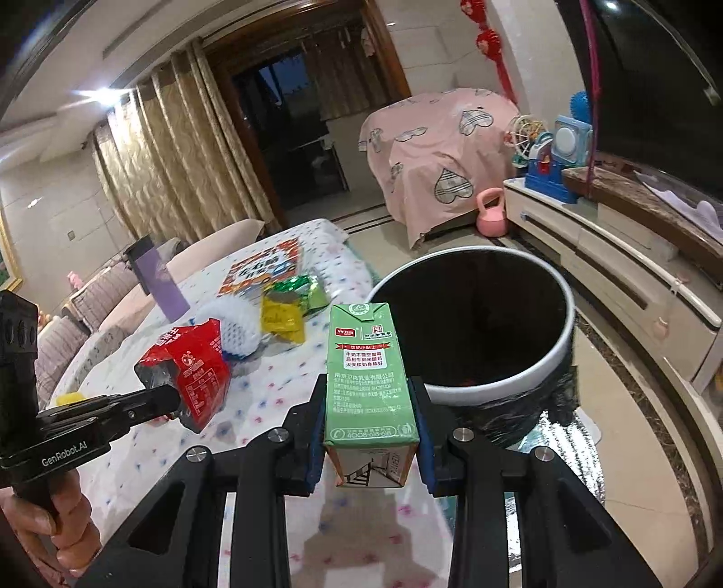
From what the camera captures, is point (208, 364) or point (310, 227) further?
point (310, 227)

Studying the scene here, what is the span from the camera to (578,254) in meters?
0.73

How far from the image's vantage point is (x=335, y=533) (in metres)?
0.13

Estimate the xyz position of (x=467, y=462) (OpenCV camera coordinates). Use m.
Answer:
(0.028, 0.043, 0.066)

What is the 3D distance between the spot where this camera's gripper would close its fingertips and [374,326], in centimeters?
2.9

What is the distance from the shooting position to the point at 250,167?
1.90 meters

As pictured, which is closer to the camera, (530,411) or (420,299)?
(530,411)

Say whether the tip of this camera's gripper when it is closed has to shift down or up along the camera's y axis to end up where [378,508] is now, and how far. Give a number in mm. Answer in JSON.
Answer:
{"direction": "down", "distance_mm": 89}

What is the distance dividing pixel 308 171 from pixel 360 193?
79.3 cm

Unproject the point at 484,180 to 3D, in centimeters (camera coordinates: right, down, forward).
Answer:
(58.8, -65.1, 120.6)

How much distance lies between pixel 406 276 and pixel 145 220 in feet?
9.34

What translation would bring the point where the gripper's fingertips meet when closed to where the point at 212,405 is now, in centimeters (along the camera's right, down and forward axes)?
(-10.0, 2.4, 2.1)

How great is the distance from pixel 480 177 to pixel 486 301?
1174mm

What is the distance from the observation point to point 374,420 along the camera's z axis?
0.291ft

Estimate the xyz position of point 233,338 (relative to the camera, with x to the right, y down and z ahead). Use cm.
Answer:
(-14.7, 3.1, 28.0)

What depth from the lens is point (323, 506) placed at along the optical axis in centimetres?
15.2

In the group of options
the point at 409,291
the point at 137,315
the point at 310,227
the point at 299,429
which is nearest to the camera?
the point at 299,429

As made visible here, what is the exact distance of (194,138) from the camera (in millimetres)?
1639

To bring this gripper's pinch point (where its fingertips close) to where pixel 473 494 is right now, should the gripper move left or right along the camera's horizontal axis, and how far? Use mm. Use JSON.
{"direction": "right", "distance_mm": 24}

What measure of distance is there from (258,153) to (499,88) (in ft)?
6.32

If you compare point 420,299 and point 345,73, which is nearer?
point 420,299

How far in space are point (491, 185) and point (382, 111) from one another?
1.08 meters

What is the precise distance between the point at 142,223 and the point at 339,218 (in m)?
2.00

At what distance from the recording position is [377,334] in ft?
0.42

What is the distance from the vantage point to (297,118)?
2.79m

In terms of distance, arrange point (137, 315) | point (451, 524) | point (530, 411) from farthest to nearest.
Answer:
1. point (137, 315)
2. point (530, 411)
3. point (451, 524)

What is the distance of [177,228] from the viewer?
2.05 metres
